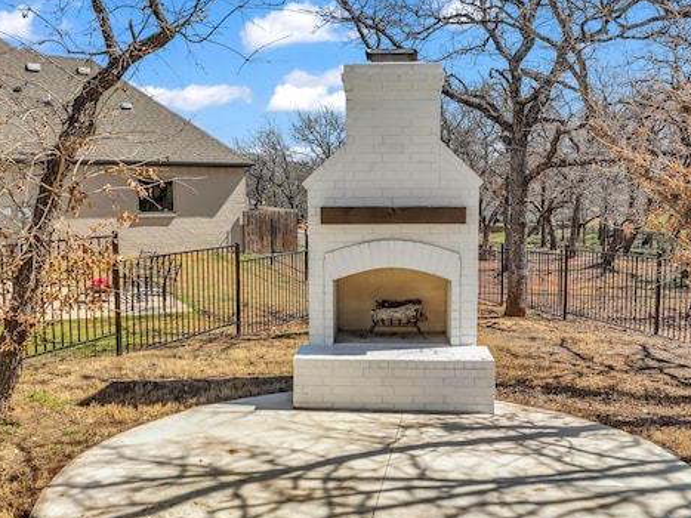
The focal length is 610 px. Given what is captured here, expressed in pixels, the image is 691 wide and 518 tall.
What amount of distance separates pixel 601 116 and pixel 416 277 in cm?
311

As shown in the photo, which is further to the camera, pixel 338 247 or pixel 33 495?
pixel 338 247

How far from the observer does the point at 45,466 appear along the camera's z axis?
4.67 meters

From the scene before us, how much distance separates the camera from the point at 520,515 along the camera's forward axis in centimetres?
377

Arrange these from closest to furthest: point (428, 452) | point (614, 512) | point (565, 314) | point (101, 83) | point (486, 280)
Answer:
point (614, 512), point (428, 452), point (101, 83), point (565, 314), point (486, 280)

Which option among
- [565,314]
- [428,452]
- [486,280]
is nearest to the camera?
[428,452]

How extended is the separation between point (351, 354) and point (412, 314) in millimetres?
955

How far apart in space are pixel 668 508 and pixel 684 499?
210 mm

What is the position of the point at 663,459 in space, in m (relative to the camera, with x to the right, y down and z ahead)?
(2.46, 1.55, 4.64)

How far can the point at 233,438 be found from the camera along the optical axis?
5186 millimetres

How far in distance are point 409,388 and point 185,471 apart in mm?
2276

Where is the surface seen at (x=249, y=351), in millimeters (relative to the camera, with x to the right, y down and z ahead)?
(-1332, 1287, 8577)

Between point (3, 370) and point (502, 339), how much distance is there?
21.6 feet

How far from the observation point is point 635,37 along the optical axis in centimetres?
794

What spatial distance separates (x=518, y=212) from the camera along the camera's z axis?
11.5 metres

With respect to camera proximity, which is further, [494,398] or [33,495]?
[494,398]

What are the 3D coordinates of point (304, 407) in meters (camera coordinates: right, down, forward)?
(-0.40, 1.45, 6.00)

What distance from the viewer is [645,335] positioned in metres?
10.2

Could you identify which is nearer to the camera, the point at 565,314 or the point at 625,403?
the point at 625,403

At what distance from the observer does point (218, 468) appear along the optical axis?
4575mm

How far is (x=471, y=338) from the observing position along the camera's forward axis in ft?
20.7

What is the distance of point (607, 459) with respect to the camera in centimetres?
465

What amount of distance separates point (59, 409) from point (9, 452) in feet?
3.45
